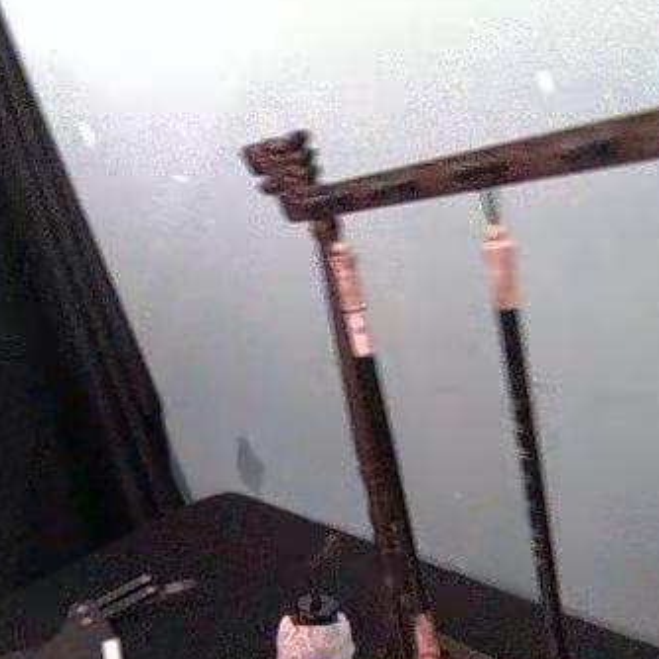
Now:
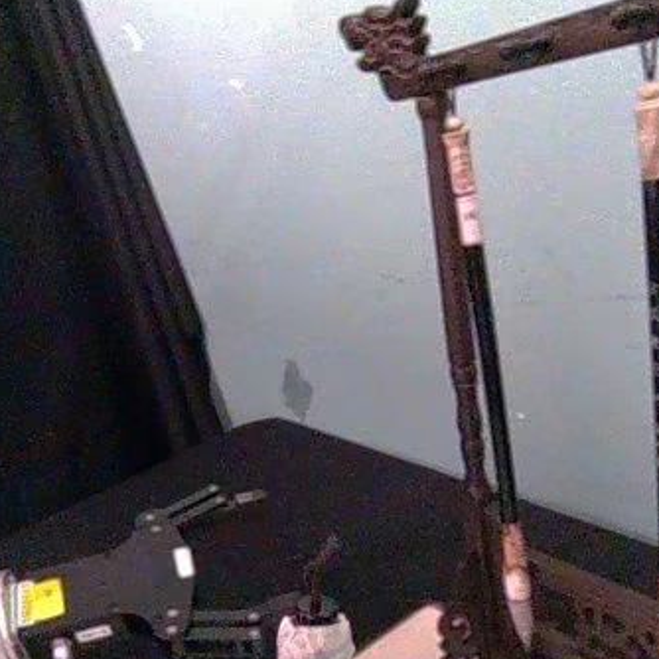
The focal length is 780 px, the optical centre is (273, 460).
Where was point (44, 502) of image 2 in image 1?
[3, 581]
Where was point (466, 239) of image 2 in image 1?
[358, 351]
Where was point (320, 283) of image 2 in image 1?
[266, 366]
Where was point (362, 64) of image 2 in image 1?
[264, 187]
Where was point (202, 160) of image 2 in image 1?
[153, 250]
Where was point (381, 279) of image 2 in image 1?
[321, 364]
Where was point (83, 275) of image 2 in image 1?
[43, 358]
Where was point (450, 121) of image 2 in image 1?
[337, 246]
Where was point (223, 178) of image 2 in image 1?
[174, 267]
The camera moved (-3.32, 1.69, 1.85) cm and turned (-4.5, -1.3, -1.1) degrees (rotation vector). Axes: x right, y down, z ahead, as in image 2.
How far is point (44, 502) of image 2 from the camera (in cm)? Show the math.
Same point in image 1: (3, 581)
Lens distortion: small
Corrected for the turn = (3, 581) rotated by (4.5, 1.3, 1.1) degrees = (23, 513)
Shift in x = 23 - 44 = -21 px
Pixels from centre = 23 - 273 = -250 px
Depth = (focal length * move right - pixels from centre * move ahead) / shift = (780 * (-3.32) - (-250) * 1.85) / (-21) = (-2589.6 - (-462.5)) / (-21) = -2127.1 / (-21) = 101.3 cm
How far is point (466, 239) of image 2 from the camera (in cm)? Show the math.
Same point in image 1: (358, 351)
Lens distortion: small
Corrected for the turn = (358, 351) rotated by (4.5, 1.3, 1.1) degrees = (380, 289)
Shift in x = 380 - 466 = -86 px
Pixels from centre = 380 - 273 = 107 px
Depth = (focal length * move right - pixels from centre * move ahead) / shift = (780 * (-3.32) - 107 * 1.85) / (-86) = (-2589.6 - 197.95) / (-86) = -2787.55 / (-86) = 32.4 cm
